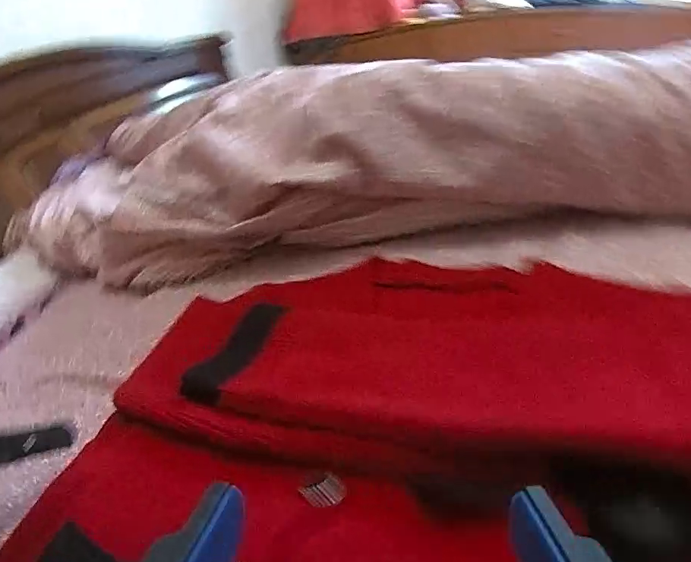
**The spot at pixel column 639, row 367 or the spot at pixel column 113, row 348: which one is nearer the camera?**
spot at pixel column 639, row 367

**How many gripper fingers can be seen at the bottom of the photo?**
Two gripper fingers can be seen.

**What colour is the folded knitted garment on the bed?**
It is mostly red, with some black parts.

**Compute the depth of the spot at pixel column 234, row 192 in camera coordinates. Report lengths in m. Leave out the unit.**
0.529

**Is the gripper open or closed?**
The gripper is open.

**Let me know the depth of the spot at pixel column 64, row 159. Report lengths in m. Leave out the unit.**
1.220

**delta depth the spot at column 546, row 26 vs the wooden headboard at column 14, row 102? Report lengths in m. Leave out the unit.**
0.585

